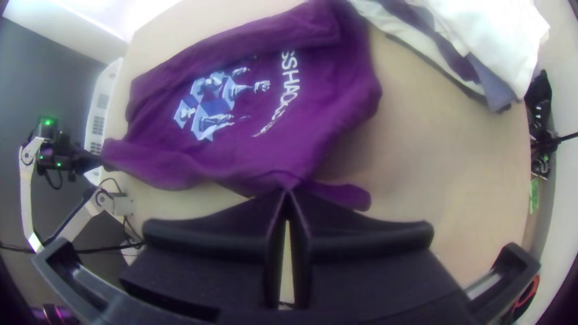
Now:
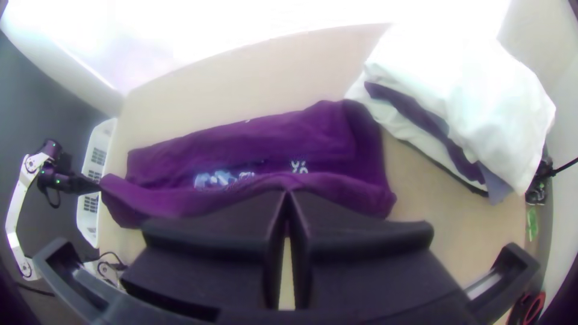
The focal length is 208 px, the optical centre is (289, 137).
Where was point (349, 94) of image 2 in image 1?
out of view
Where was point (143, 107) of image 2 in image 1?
[147, 40]
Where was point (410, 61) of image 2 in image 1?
out of view
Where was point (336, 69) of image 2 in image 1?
out of view
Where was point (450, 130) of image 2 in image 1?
[434, 19]
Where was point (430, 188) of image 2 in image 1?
[422, 84]
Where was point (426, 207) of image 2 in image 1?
[419, 102]
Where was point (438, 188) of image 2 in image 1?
[431, 85]
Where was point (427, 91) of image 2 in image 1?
out of view
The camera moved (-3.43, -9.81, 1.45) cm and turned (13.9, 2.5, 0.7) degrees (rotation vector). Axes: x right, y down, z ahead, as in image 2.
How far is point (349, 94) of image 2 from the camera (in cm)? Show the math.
Same point in image 1: out of view, so can't triangulate
Depth by eye: about 32.5 cm
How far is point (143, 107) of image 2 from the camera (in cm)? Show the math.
Same point in image 1: (147, 40)
Lens distortion: too large to triangulate
Depth by eye: about 58.7 cm
